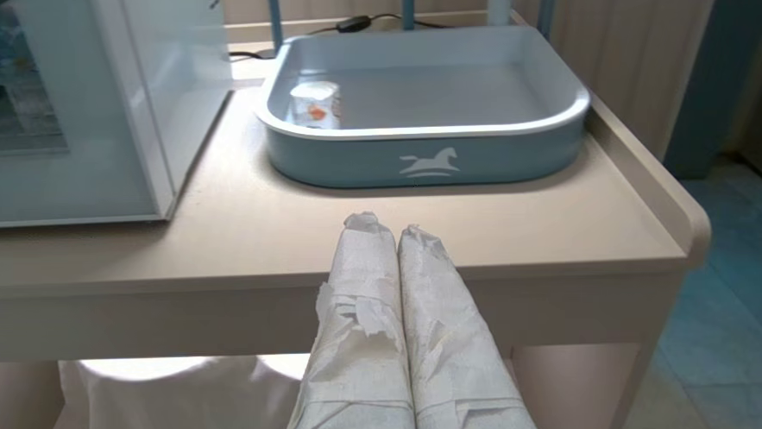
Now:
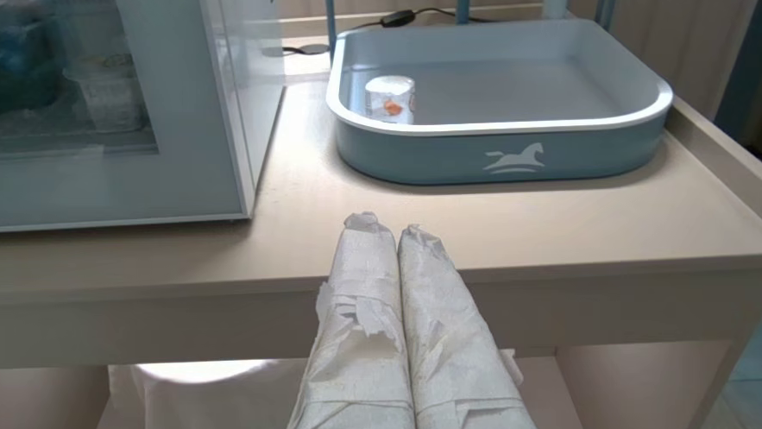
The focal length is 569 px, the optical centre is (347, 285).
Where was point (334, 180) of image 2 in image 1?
[259, 183]
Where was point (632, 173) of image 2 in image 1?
[550, 177]
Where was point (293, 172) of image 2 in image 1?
[221, 175]
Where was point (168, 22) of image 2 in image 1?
[69, 30]
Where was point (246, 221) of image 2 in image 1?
[163, 222]
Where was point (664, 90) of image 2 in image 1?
[581, 94]
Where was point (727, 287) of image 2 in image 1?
[627, 290]
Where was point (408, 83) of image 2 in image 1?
[332, 88]
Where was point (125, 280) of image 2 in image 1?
[39, 278]
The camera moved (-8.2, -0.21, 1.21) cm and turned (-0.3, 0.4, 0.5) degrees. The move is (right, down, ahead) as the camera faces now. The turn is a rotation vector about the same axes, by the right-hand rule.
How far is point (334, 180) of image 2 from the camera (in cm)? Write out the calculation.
In image 1: (259, 183)
Lens distortion: small
Without the rotation = (259, 183) rotated by (0.3, -0.4, -0.5) degrees = (254, 181)
Parallax in x = 254 - 334 = -80 px
Pixels from centre = 254 - 347 = -93 px
Depth = (focal length * move right - pixels from centre * move ahead) / parallax = (569 * (-8.2) - (-93) * 1.21) / (-80) = (-4665.8 - (-112.53)) / (-80) = -4553.27 / (-80) = 56.9 cm
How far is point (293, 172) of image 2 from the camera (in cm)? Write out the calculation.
In image 1: (221, 175)
Lens distortion: small
Without the rotation = (221, 175) rotated by (0.3, -0.4, -0.5) degrees = (216, 173)
Parallax in x = 216 - 293 = -77 px
Pixels from centre = 216 - 347 = -131 px
Depth = (focal length * move right - pixels from centre * move ahead) / parallax = (569 * (-8.2) - (-131) * 1.21) / (-77) = (-4665.8 - (-158.51)) / (-77) = -4507.29 / (-77) = 58.5 cm
